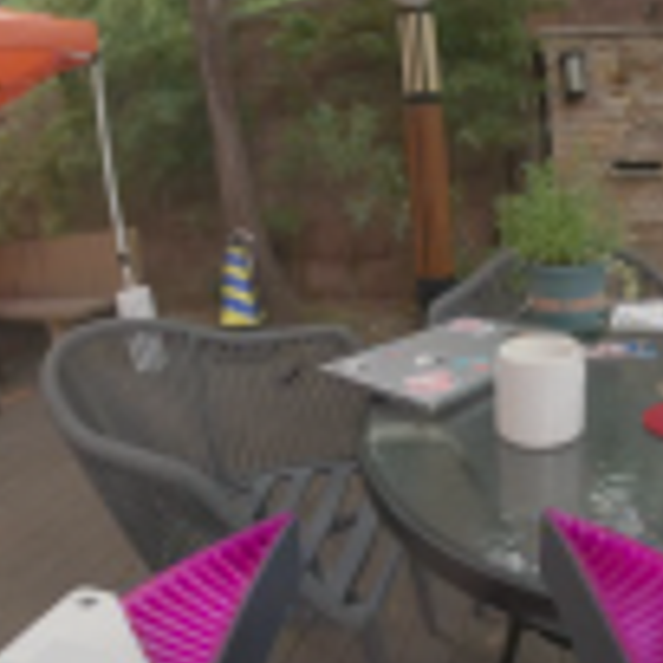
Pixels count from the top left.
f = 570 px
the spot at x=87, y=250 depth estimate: 3.74 metres
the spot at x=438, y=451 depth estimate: 0.57 metres
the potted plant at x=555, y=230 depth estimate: 0.84 metres
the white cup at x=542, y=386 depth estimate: 0.53 metres
